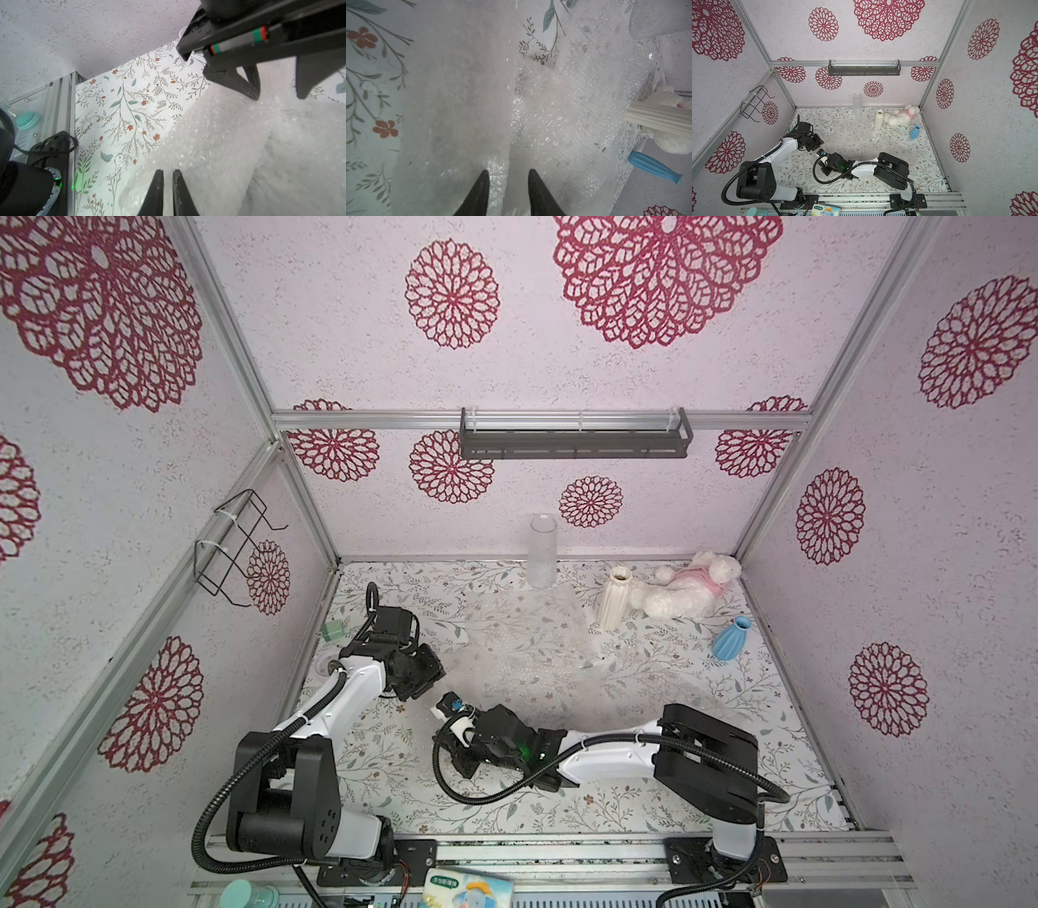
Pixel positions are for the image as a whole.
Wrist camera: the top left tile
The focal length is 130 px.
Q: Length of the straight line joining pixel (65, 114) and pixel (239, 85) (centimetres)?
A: 35.3 centimetres
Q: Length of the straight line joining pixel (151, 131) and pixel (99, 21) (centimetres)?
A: 32.3 centimetres
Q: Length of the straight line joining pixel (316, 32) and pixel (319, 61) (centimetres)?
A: 1.8 centimetres
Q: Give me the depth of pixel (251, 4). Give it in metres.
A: 0.068 metres
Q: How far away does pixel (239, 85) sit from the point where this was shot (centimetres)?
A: 12.1 centimetres
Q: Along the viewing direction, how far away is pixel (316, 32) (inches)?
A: 2.6 inches
